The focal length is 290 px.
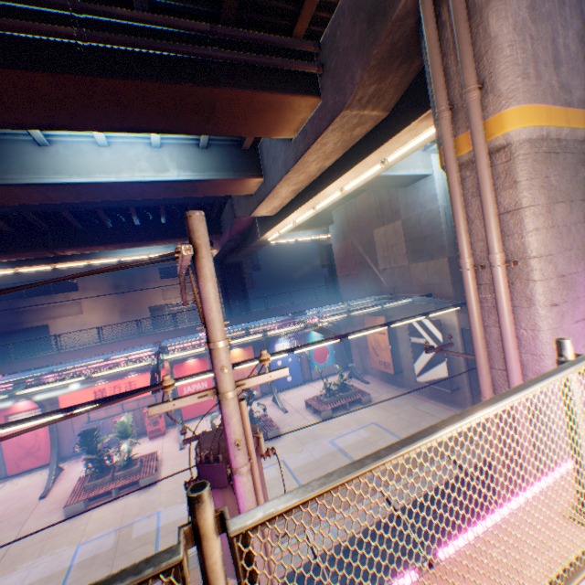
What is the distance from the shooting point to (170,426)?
71.7ft

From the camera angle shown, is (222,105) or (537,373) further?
(222,105)

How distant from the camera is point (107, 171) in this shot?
10672mm

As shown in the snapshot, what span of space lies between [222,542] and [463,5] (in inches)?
335

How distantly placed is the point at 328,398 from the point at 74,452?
17.5 meters

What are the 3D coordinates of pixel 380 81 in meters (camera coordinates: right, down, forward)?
(2.01, -4.80, 6.67)

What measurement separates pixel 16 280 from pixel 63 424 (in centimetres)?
2573

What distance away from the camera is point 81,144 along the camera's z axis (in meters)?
10.4

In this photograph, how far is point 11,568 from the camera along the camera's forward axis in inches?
449

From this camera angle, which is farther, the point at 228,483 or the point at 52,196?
the point at 52,196

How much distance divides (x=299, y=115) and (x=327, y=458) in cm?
1510

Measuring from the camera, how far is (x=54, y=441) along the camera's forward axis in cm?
1805

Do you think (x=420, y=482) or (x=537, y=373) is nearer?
(x=537, y=373)

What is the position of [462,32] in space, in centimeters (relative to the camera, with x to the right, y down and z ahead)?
(270, -412, 463)

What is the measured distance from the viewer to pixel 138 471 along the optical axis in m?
15.6

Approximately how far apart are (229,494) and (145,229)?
2132cm

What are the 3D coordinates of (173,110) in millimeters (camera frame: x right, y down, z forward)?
(-2995, -4578, 7344)

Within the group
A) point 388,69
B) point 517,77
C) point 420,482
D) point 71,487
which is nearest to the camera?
point 517,77

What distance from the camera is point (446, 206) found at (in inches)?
672

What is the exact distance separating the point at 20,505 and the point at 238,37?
2323 cm

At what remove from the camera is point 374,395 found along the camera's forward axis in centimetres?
2139

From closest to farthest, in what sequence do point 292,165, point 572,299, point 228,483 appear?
point 228,483
point 572,299
point 292,165

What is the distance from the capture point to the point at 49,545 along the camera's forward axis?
12.3 meters
